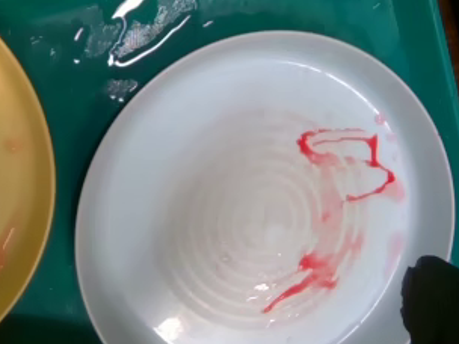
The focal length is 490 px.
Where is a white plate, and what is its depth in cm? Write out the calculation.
Location: (266, 210)
Endpoints: (80, 202), (453, 202)
Size in the image = 453 - 80 = 373 px
Actual size ≈ 18.3 cm
Distance from the camera = focal length * actual size / size in the image = 490 * 18.3 / 373 = 24.0 cm
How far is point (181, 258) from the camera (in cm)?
23.7
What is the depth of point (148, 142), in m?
0.227
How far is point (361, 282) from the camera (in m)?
0.256
